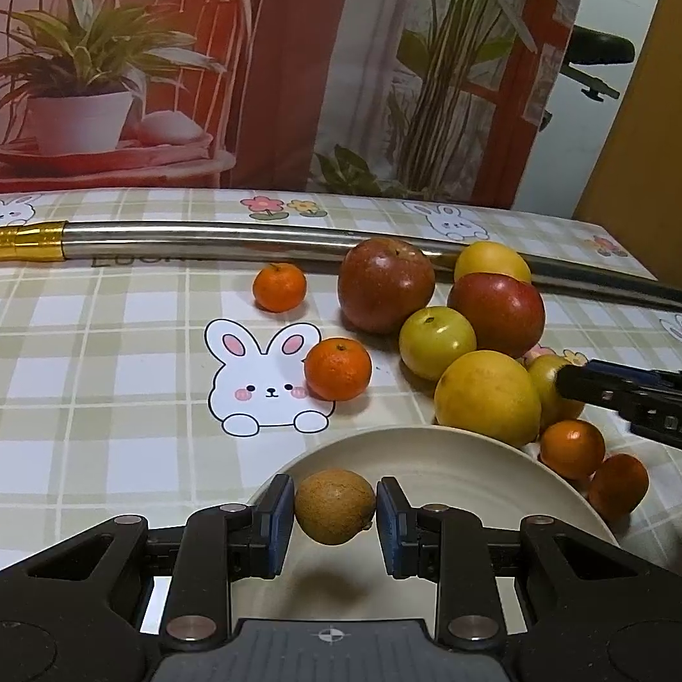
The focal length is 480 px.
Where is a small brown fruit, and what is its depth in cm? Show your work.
Pixel: (335, 506)
Edge pixels: (335, 468), (335, 545)
Apparent size = 545 − 468 = 77 px
Actual size ≈ 2.4 cm
Depth = focal length × actual size / apparent size = 480 × 2.4 / 77 = 15.0 cm
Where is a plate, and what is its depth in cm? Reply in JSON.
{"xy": [444, 454], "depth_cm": 23.4}
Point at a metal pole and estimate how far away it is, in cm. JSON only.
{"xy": [213, 246], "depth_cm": 33.9}
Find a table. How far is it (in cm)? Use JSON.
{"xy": [21, 428], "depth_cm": 21.4}
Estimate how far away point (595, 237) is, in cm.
58.7
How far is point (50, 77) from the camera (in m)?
0.436
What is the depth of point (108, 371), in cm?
25.6
